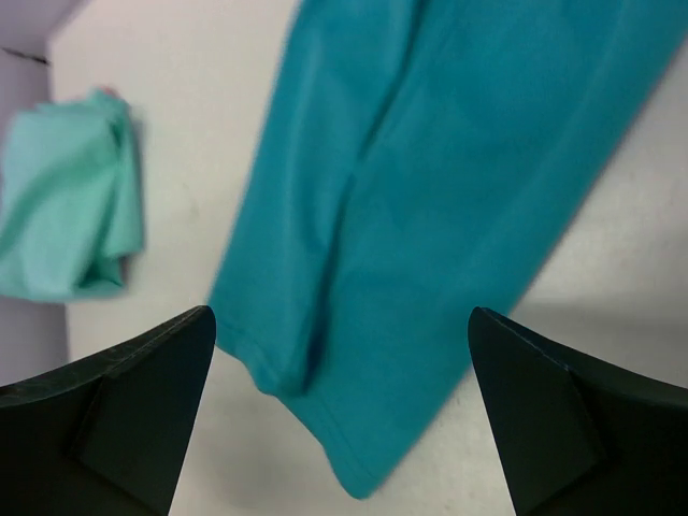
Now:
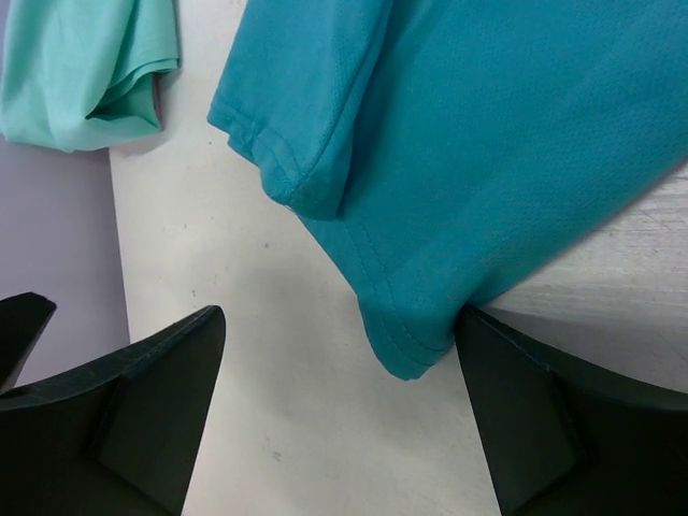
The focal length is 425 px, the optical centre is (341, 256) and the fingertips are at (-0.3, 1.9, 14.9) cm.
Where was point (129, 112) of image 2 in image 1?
[99, 276]
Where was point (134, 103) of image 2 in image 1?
[104, 270]
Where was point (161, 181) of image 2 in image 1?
[122, 325]
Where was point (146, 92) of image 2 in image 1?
[115, 264]
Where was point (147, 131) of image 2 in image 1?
[113, 290]
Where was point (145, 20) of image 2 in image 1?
[121, 223]
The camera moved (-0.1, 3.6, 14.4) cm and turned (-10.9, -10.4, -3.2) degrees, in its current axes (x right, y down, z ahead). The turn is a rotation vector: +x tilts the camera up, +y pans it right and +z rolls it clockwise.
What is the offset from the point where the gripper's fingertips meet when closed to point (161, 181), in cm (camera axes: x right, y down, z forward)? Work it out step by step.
Same point in image 1: (122, 325)
Lens distortion: small
Corrected for the turn = (122, 325) rotated by (10.9, 10.4, 3.2) degrees = (213, 232)
Disparity in x = 213 - 161 = 52 px
Pixels from centre = 213 - 341 = -128 px
Depth = (focal length * move right - pixels from centre * move ahead) / disparity = (425 * (-0.1) - (-128) * 14.4) / 52 = (-42.5 - (-1843.2)) / 52 = 1800.7 / 52 = 34.6 cm
Right of the camera ~ -14.8 cm
Down from the camera ~ -6.2 cm
From the fingertips = (right, down, depth) - fingertips = (-14.8, -6.2, 34.6) - (-0.3, 1.9, 14.9) = (-14.5, -8.1, 19.7) cm
Between the fingers? no
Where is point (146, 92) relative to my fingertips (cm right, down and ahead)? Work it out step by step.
Same point in image 1: (115, 264)
Lens distortion: small
Corrected for the turn = (115, 264) rotated by (10.9, 10.4, 3.2) degrees = (206, 175)
Disparity in y = 175 - 92 = 83 px
Pixels from centre = 175 - 256 = -81 px
Depth = (focal length * move down - pixels from centre * move ahead) / disparity = (425 * 3.6 - (-81) * 14.4) / 83 = (1530 - (-1166.4)) / 83 = 2696.4 / 83 = 32.5 cm
Right of the camera ~ -15.1 cm
Down from the camera ~ -12.7 cm
From the fingertips = (right, down, depth) - fingertips = (-15.1, -12.7, 32.5) - (-0.3, 1.9, 14.9) = (-14.8, -14.6, 17.6) cm
Between the fingers? no
